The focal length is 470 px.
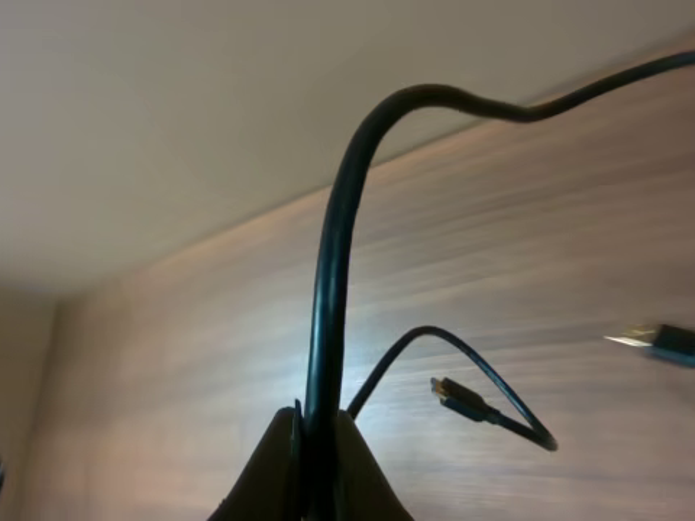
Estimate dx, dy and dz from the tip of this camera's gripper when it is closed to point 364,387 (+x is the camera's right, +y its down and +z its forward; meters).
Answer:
(0.023, 0.095, 0.387)

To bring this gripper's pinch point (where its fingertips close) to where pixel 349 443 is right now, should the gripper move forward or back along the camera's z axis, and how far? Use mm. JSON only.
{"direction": "back", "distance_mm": 19}

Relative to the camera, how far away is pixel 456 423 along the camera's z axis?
0.419 meters

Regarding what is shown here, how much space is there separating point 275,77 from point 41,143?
280 millimetres

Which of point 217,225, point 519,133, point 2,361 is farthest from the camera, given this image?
point 2,361

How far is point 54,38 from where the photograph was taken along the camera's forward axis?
36.6 centimetres

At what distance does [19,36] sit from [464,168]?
41.6 centimetres

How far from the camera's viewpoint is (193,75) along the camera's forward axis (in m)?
0.415

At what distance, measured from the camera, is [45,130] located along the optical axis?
1.539 ft

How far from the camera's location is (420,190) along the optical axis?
51.3 centimetres

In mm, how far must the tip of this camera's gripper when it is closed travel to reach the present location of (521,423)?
343

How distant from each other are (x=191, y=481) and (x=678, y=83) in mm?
664

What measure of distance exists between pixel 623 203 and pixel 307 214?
0.347 meters

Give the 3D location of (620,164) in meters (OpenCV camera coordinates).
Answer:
(0.225, -0.080, 0.402)

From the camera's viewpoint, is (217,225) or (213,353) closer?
(213,353)

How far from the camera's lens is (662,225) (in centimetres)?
37.2

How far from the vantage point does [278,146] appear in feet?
1.717

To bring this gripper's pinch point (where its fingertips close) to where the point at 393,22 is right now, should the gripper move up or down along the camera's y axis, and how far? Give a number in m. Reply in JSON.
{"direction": "up", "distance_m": 0.226}

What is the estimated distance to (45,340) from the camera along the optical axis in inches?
37.84

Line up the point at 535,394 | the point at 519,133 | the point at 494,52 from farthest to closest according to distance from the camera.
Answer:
1. the point at 519,133
2. the point at 494,52
3. the point at 535,394

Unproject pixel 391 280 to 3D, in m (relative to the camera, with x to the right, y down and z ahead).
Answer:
(0.046, 0.021, 0.502)

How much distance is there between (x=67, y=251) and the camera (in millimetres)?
755

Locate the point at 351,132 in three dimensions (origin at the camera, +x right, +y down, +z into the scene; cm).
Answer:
(0.3, -13.8, 50.6)

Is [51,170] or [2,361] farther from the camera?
[2,361]

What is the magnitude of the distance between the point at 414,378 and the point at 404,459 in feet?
0.243

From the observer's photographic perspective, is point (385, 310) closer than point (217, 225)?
Yes

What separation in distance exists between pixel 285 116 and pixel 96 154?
22.8 centimetres
